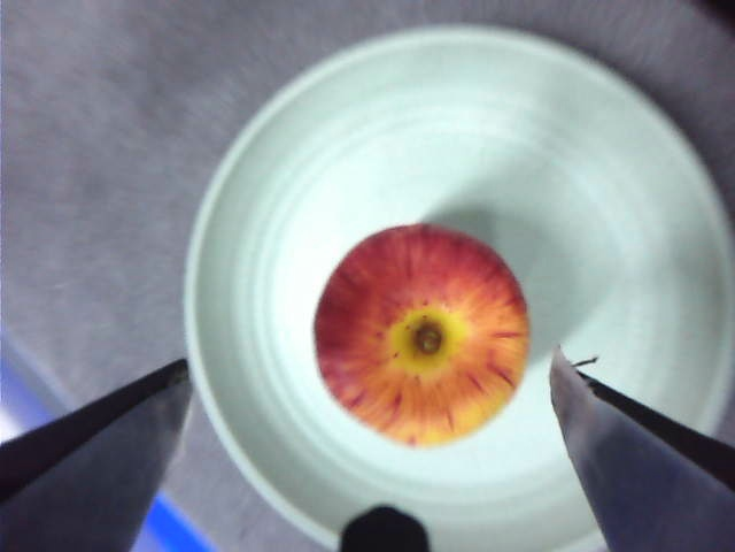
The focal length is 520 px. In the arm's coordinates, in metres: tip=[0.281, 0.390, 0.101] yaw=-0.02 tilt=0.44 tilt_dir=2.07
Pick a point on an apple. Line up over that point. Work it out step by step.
Apple: pixel (422, 334)
Going straight down, the gripper lands at: (391, 362)
Offset right in the image ~ 0.009 m
Offset up in the image ~ 0.009 m
Image right, in the arm's axes = (cos(yaw), sin(yaw)) = (cos(-0.02), sin(-0.02)) = (1.000, -0.020)
Image up, in the arm's axes = (-sin(yaw), cos(yaw)) = (0.020, 1.000)
Move = offset right * image right + offset up * image up = 0.009 * (1.000, -0.020) + 0.009 * (0.020, 1.000) = (0.009, 0.009) m
New position = tip + move = (0.281, 0.390) + (0.009, 0.009) = (0.290, 0.399) m
Distance to move = sqrt(0.009**2 + 0.009**2) = 0.013 m
Lined up to begin with (within 0.02 m)? 0.013 < 0.02, so yes
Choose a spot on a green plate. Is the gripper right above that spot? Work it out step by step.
Green plate: pixel (288, 173)
Going straight down, the gripper lands at: (391, 362)
Offset right in the image ~ -0.053 m
Offset up in the image ~ 0.068 m
Image right, in the arm's axes = (cos(yaw), sin(yaw)) = (cos(-0.02), sin(-0.02)) = (1.000, -0.020)
Image up, in the arm's axes = (-sin(yaw), cos(yaw)) = (0.020, 1.000)
Move = offset right * image right + offset up * image up = -0.053 * (1.000, -0.020) + 0.068 * (0.020, 1.000) = (-0.052, 0.069) m
New position = tip + move = (0.281, 0.390) + (-0.052, 0.069) = (0.229, 0.459) m
Distance to move = sqrt((-0.052)**2 + 0.069**2) = 0.086 m
Lined up (within 0.02 m)? 0.086 >= 0.02, so no
